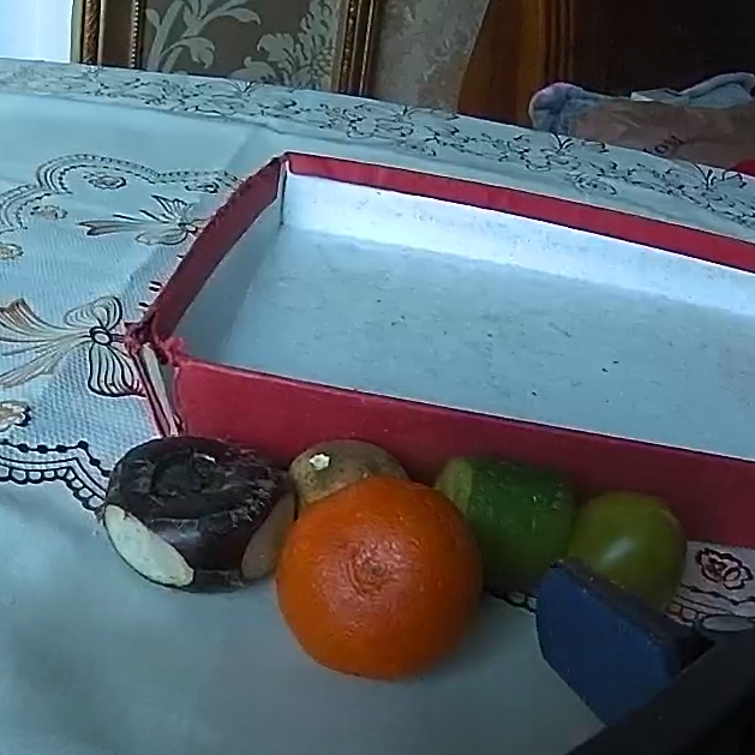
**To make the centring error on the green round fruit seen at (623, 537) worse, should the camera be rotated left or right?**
left

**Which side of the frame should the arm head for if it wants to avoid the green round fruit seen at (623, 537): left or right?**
left

